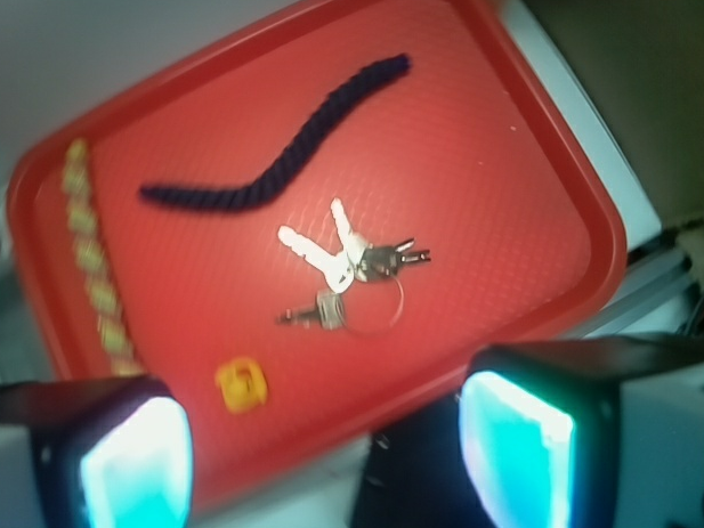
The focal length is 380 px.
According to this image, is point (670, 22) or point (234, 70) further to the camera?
point (234, 70)

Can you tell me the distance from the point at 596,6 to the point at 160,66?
325 mm

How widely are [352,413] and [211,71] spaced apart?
0.913 feet

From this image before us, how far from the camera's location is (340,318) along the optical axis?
267 millimetres

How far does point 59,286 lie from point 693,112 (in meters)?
0.461

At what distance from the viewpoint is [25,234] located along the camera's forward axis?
0.272m

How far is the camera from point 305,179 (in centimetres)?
27.9

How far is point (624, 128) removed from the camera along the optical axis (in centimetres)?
27.4

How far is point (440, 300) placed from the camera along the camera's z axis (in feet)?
0.885

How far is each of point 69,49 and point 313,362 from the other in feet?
1.000

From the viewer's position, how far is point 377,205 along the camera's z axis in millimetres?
277

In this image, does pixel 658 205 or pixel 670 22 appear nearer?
pixel 670 22

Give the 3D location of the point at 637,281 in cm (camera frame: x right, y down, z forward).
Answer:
(20.9, 1.2, 27.2)

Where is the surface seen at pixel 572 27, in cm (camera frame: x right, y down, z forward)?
(16.6, -17.7, 27.2)

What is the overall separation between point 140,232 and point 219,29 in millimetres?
173

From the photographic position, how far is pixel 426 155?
0.281m

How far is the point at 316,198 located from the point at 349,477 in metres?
0.200

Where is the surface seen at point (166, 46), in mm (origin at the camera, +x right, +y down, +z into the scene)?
(-149, -176, 284)

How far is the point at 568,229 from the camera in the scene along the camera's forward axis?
10.80 inches

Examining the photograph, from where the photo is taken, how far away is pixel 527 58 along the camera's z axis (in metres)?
0.292
